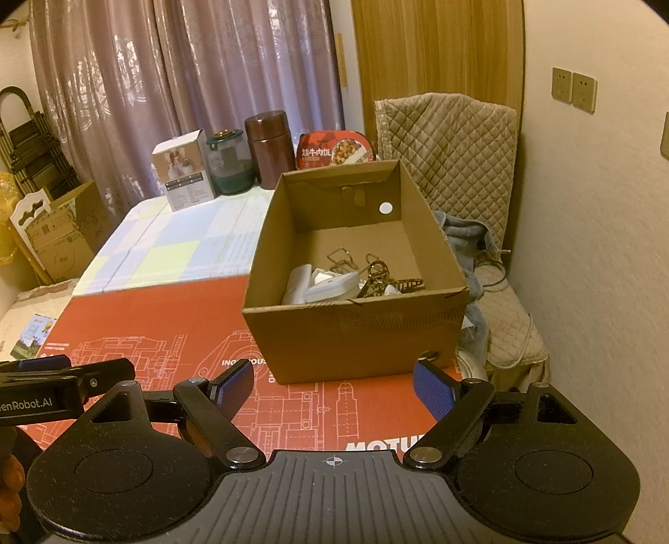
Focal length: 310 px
Which object has the greater depth, the red meal tub near x=334, y=151 or the red printed board near x=167, y=317?

That would be the red meal tub.

Is the gap between the camera and the surface at x=278, y=414 smaller than 20 centimetres? True or false?

False.

How far is the open cardboard box near x=356, y=330 from me, looking through this camera? A rough figure will do.

30 centimetres, roughly.

From the camera's point of view, which is nearer: the brown canister near x=267, y=149 or the surface at x=391, y=180?

The surface at x=391, y=180, by the look of it.

Under 95 centimetres from the camera, the white carton near x=183, y=176? True or false?

True.

Distance of the quilted chair near x=460, y=167 from camera < 200 centimetres? True or false?

True.

The surface at x=418, y=140 closer than 110 centimetres to the lens? True or false?

True.

